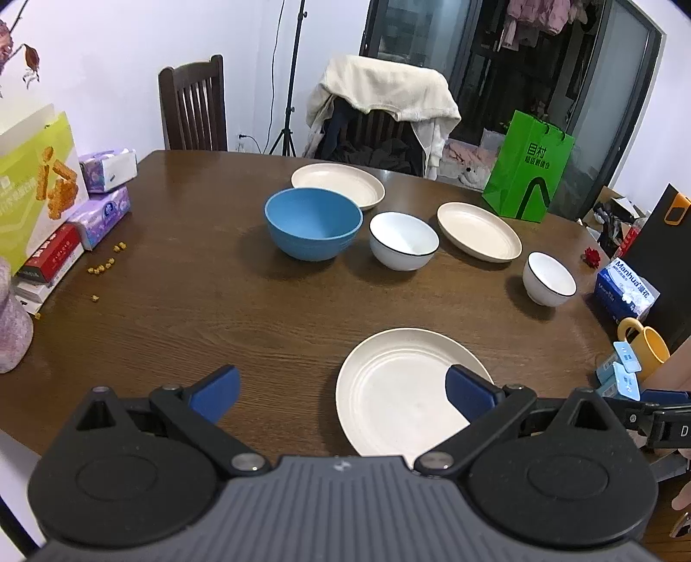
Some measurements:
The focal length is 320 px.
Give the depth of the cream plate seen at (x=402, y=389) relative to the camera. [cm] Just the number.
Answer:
36.1
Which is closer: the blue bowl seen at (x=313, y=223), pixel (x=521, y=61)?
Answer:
blue bowl seen at (x=313, y=223)
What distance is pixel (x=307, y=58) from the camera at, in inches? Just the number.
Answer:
57.8
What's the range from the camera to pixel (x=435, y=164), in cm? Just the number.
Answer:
146.1
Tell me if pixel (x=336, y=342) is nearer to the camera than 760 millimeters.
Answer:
yes
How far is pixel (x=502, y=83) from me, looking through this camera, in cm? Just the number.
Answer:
298.7
